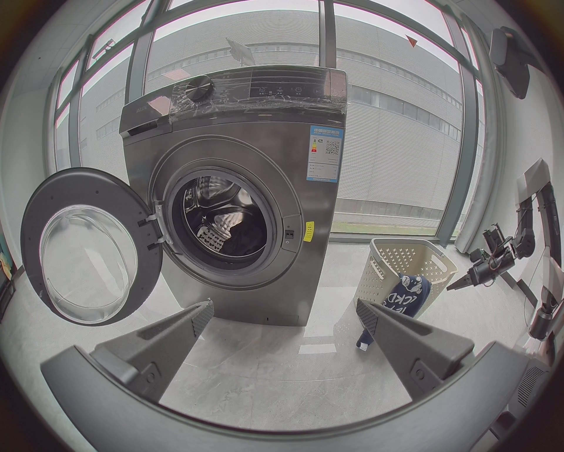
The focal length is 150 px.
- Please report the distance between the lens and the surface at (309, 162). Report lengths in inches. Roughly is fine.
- 11 inches
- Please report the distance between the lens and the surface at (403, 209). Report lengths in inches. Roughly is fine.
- 45 inches
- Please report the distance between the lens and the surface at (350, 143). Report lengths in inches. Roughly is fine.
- 37 inches
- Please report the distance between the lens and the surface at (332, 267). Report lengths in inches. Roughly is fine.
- 37 inches
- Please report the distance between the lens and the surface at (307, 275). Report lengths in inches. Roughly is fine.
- 17 inches
